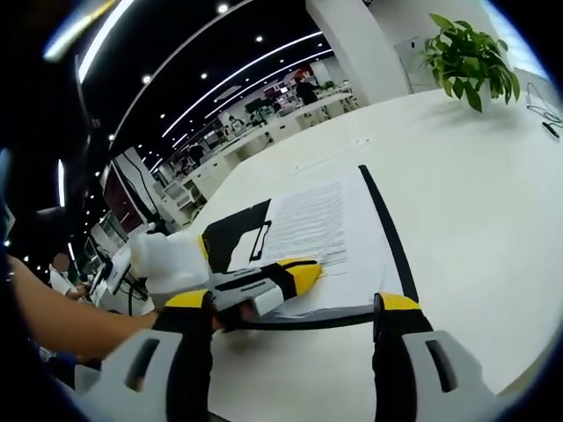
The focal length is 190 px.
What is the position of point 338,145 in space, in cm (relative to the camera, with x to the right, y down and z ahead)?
(15.8, -22.5, 55.0)

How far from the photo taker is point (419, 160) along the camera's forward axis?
28.8 cm

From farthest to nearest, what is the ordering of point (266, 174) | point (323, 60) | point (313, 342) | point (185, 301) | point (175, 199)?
point (323, 60)
point (175, 199)
point (266, 174)
point (313, 342)
point (185, 301)

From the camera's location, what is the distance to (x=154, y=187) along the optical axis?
3173 millimetres

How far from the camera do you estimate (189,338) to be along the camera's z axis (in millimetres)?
82

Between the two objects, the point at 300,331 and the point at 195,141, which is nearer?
the point at 300,331

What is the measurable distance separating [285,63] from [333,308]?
22.431 feet

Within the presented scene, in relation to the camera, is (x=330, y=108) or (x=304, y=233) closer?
(x=304, y=233)

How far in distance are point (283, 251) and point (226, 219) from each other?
0.994 feet

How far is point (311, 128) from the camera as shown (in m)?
0.948

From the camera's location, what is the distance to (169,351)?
2.53 inches

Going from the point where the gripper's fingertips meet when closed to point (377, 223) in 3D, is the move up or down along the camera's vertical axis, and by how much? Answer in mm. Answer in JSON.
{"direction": "up", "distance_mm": 51}

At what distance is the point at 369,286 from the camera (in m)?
0.166

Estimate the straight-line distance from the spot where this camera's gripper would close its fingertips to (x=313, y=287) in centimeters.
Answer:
8.1

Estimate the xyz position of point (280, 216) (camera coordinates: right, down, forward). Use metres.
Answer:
(-0.016, 0.002, 0.359)

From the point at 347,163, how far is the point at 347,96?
2.108 metres

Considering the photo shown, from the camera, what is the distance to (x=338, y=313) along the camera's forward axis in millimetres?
164

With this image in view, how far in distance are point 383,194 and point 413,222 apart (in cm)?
8.4

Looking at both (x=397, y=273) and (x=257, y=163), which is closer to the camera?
(x=397, y=273)

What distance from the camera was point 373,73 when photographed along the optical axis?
1805mm

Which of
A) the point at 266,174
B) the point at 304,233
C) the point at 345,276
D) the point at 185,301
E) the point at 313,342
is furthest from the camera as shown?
the point at 266,174

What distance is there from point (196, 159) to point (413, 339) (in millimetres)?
5117

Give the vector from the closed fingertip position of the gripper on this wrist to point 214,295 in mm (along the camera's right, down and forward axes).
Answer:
(-71, 11, 22)

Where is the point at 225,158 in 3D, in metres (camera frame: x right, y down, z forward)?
(-0.912, -0.826, 2.491)

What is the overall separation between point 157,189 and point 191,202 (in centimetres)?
109.7

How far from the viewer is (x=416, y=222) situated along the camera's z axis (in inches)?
7.91

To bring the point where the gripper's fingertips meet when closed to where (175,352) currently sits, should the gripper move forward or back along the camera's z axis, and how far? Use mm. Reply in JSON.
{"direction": "back", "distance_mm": 60}
